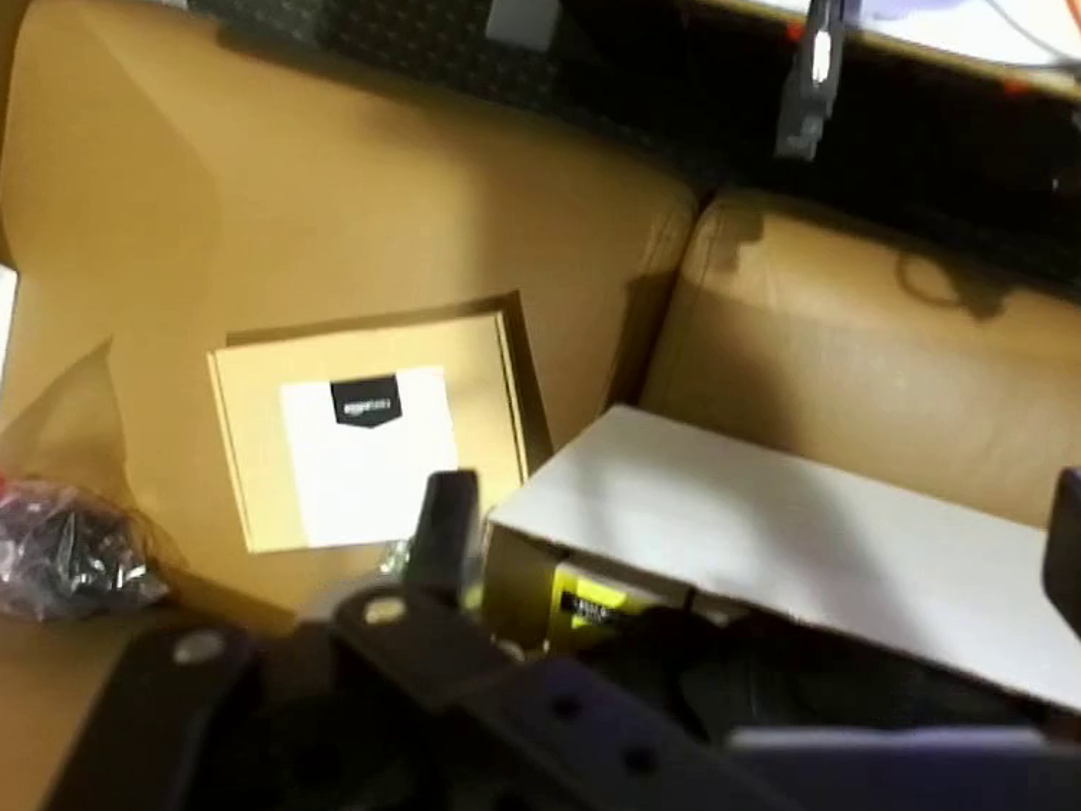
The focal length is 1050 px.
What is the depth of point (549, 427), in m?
0.827
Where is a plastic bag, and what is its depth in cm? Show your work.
Location: (37, 550)
Edge pixels: (15, 613), (60, 485)
Span in pixels = √((60 - 15)² + (613 - 485)²) = 136 px
Actual span ≈ 11.2 cm
Distance = focal length · actual span / span in pixels = 1050 · 11.2 / 136 = 86.5 cm
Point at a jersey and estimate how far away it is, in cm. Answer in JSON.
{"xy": [770, 677], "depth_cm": 62.0}
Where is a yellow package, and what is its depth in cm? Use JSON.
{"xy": [591, 601], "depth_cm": 76.5}
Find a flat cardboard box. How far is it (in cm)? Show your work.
Location: (483, 394)
Edge pixels: (354, 321), (391, 540)
Span in pixels = √((391 - 354)² + (540 - 321)²) = 222 px
Actual span ≈ 17.3 cm
Distance = focal length · actual span / span in pixels = 1050 · 17.3 / 222 = 81.8 cm
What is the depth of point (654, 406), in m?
0.828
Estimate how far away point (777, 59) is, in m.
1.170
